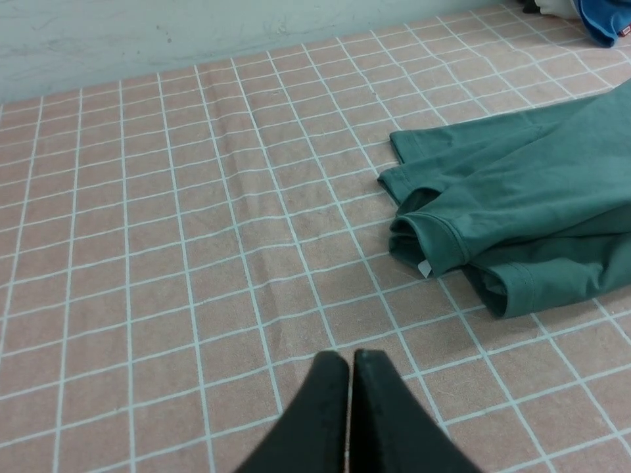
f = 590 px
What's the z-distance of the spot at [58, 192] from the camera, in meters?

That's 0.595 meters.

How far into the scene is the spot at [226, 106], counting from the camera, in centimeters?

Looks like 68.9 centimeters.

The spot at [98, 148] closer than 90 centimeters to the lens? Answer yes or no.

yes

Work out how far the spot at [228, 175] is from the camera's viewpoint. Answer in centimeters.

It's about 58.7 centimeters away.

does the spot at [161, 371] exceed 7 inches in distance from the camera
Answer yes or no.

yes

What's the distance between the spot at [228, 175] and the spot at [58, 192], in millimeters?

About 167 millimeters.

